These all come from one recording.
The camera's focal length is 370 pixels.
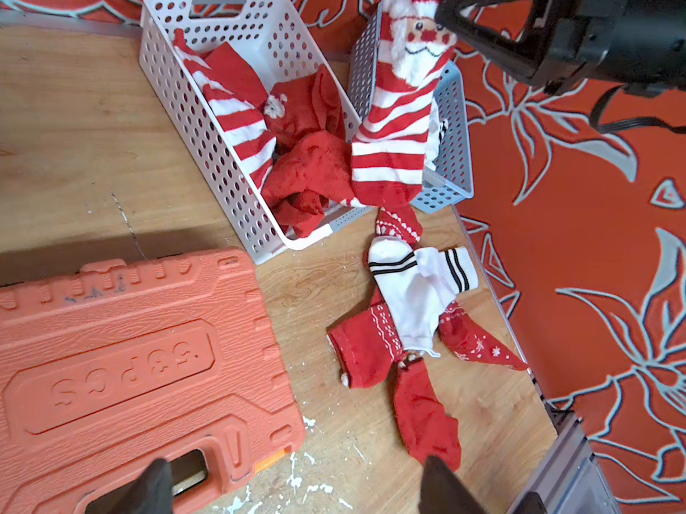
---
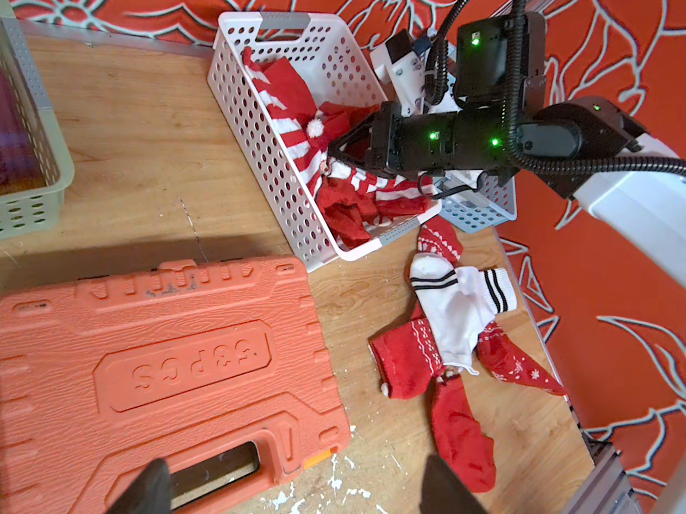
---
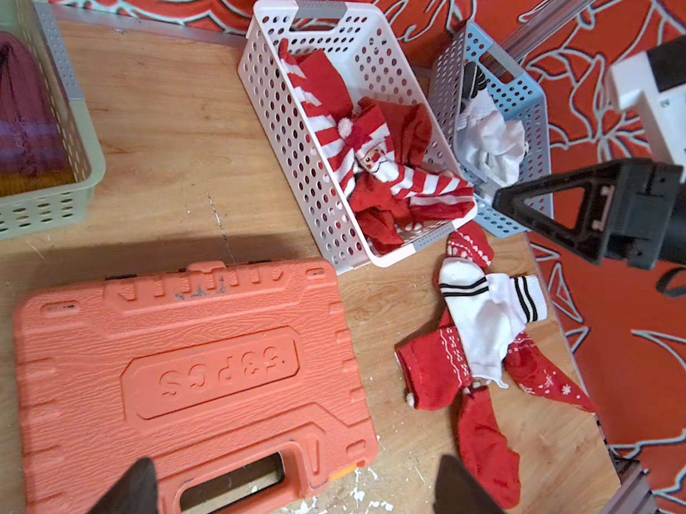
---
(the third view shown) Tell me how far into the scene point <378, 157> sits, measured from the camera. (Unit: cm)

43.7 centimeters.

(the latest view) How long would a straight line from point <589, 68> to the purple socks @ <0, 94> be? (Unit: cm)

83.1 centimeters.

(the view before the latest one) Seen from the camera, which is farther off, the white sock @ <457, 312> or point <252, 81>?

The white sock @ <457, 312>.

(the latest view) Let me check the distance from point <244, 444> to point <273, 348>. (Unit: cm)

7.3 centimeters.

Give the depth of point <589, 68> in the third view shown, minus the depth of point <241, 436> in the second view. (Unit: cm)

41.1 centimeters.

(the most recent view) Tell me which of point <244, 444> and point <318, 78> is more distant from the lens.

Point <318, 78>.

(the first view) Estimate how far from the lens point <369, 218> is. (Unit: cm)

57.8 centimeters.

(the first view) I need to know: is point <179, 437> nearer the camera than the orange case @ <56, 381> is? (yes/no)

No.

